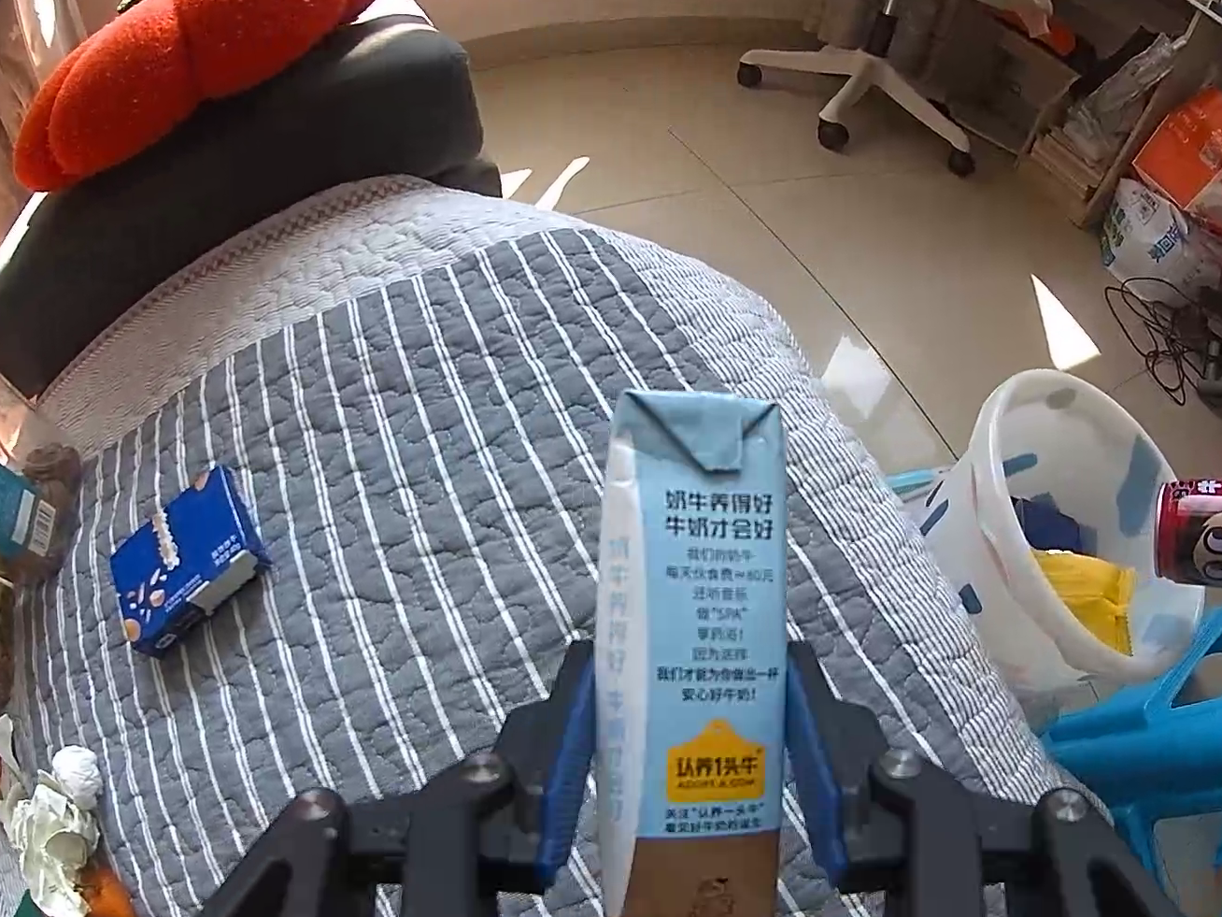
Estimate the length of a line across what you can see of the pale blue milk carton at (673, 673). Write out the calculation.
Real size ≈ 3.7 cm
Opposite edges: (595, 673), (787, 673)
Size in the image = 787 - 595 = 192 px
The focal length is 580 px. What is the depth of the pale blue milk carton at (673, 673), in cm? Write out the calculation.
Depth = focal length * real size / size in the image = 580 * 3.7 / 192 = 11.2 cm
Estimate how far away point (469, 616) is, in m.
0.230
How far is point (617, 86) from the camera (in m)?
0.993
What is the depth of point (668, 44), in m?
1.153
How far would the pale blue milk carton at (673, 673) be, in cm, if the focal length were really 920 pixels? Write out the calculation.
Depth = focal length * real size / size in the image = 920 * 3.7 / 192 = 17.7 cm
